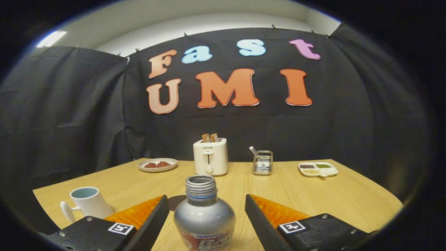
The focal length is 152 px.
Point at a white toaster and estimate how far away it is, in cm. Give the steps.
Location: (210, 156)
Edge pixels: (194, 158), (227, 156)
Apparent size = √((227 - 194)² + (158 - 156)²) = 33 px
Actual size ≈ 13.4 cm
Distance = focal length · actual size / apparent size = 152 · 13.4 / 33 = 61.7 cm
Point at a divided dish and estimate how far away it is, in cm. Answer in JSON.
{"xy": [318, 169], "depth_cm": 49.0}
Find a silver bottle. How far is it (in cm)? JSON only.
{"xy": [204, 222], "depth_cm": 14.2}
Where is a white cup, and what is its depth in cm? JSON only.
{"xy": [87, 202], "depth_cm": 24.3}
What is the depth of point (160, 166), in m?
0.773
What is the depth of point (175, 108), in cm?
99.2
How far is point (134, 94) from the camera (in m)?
1.055
